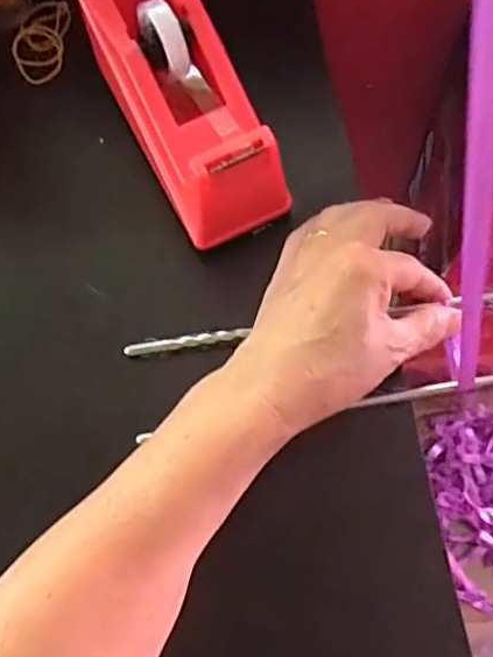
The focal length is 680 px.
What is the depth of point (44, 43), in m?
0.430
